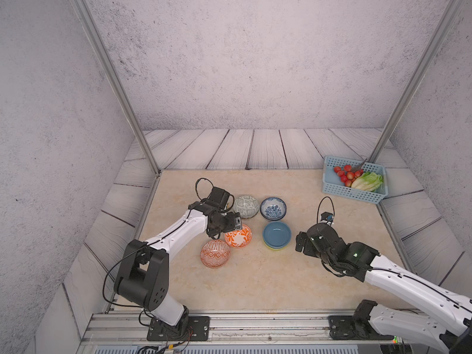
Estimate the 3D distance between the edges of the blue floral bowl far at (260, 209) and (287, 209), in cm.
12.2
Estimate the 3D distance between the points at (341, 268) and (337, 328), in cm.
33.3
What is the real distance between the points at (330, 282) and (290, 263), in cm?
16.0
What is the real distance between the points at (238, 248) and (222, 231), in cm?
16.7
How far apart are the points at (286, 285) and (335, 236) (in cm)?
36.6
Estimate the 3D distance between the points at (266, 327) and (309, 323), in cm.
14.7
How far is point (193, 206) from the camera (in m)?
0.648
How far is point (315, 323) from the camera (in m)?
0.761
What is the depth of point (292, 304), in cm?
80.0
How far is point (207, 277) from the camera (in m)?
0.861
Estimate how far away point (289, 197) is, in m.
1.120
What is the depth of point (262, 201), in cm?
101.3
